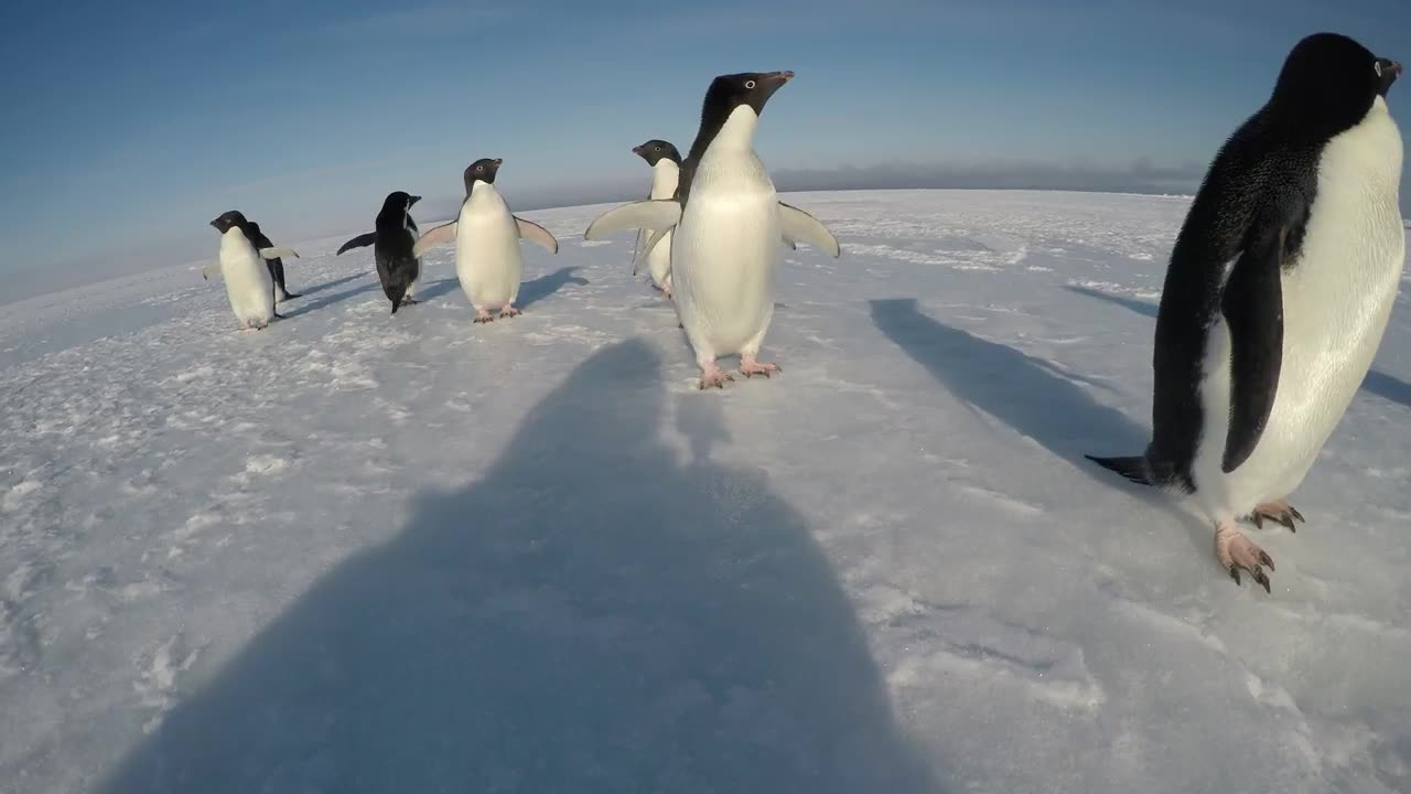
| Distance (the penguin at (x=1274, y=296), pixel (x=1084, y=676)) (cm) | 45.9 |
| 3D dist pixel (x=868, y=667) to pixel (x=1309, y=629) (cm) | 48.7 |
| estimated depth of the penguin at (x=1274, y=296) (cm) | 83.3 |
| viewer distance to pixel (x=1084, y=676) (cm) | 79.2 |
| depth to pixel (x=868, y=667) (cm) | 81.2 |
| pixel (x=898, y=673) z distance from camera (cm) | 80.3 |
